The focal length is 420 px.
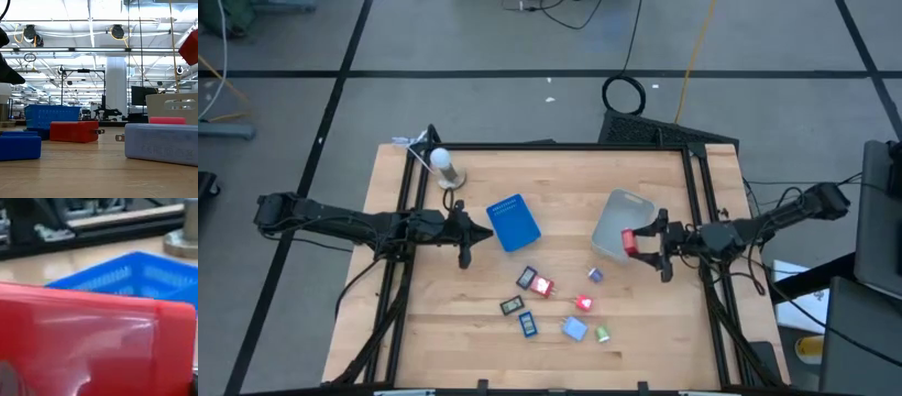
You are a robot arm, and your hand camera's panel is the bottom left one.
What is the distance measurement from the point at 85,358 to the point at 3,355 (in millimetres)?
17

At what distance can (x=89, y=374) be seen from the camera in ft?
0.29

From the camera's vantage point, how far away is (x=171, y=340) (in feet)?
0.30

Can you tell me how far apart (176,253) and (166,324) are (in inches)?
22.67

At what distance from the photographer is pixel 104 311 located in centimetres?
9.0

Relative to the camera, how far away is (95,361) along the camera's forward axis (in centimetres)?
8.9

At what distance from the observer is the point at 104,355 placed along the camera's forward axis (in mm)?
89

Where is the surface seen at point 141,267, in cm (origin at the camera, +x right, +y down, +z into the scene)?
(4.7, -3.4, 51.6)

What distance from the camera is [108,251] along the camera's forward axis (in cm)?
70.2

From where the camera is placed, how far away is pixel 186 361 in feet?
0.31

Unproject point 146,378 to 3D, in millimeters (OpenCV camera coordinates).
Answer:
(9, 17, 90)

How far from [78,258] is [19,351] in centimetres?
60.5

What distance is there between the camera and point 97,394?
8.8 centimetres

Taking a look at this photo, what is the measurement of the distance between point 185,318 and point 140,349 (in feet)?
0.04

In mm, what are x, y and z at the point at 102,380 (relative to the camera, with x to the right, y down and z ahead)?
(0, 17, 89)

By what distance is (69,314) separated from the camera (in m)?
0.09
